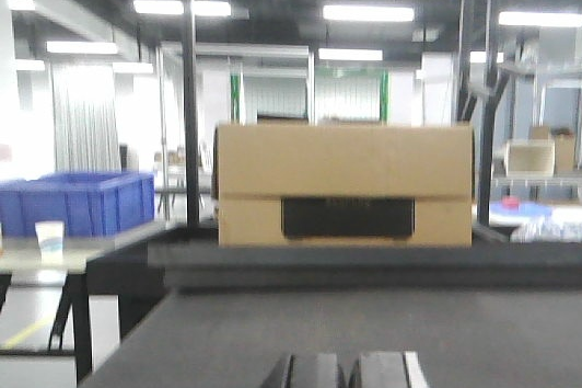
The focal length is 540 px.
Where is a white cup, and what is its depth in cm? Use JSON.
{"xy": [49, 231], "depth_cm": 135.4}
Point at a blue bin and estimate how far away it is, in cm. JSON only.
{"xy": [99, 204], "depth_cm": 143.8}
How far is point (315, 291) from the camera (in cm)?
93.9
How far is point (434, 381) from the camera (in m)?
0.58
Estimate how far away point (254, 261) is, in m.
0.93
